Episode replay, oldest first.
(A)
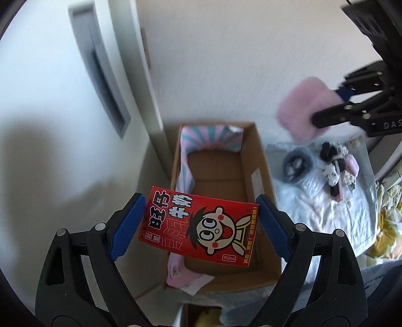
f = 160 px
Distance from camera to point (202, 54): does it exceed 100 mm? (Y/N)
Y

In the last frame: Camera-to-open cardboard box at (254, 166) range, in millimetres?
313 mm

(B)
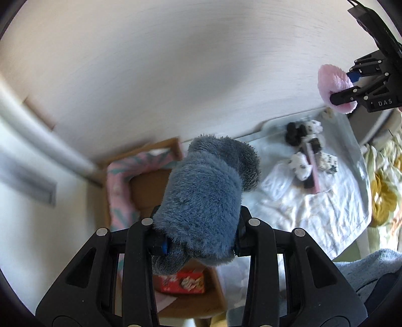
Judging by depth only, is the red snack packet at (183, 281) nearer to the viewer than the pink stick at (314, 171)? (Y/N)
Y

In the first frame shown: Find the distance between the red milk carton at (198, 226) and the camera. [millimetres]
95 mm

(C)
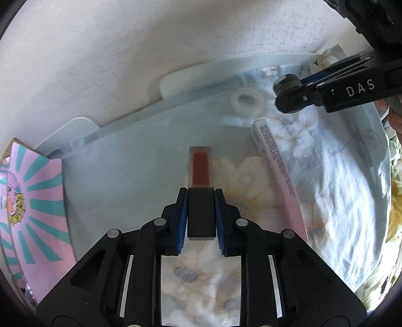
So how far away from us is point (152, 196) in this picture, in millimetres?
168 mm

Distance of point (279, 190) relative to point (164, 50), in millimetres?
196 mm

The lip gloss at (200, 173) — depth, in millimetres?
123 mm

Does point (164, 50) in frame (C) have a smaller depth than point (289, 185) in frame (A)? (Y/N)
Y

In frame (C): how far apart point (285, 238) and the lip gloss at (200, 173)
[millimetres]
80 mm

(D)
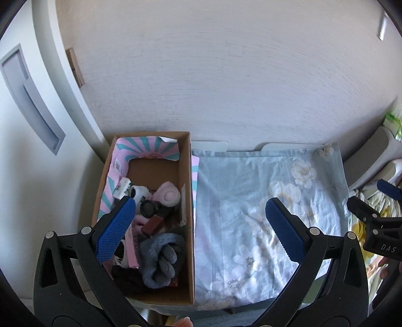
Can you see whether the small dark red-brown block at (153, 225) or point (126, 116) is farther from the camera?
Point (126, 116)

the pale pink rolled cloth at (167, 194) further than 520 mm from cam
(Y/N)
N

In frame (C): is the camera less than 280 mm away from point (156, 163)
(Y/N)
Y

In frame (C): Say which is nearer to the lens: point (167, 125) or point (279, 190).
Point (279, 190)

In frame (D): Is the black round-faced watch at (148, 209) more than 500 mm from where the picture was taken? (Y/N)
N

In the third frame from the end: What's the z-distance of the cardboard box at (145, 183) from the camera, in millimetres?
359 mm

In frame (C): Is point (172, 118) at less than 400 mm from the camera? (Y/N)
Y

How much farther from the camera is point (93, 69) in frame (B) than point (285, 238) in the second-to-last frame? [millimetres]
79 mm

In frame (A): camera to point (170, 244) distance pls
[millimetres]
92 mm

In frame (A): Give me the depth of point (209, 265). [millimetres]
259 mm

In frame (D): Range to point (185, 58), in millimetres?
208 mm

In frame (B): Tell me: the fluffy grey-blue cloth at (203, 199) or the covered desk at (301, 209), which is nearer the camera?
The fluffy grey-blue cloth

